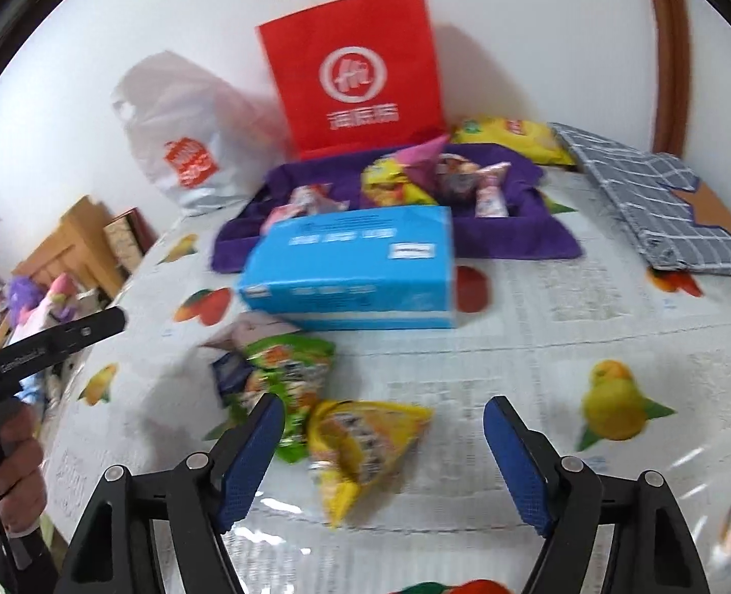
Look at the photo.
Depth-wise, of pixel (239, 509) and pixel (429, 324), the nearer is pixel (239, 509).
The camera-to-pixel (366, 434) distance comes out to 14 centimetres.
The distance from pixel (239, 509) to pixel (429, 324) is 18 centimetres.
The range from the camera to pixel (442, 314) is 21 centimetres.
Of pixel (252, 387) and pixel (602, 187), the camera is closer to pixel (252, 387).
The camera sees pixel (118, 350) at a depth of 30 centimetres.
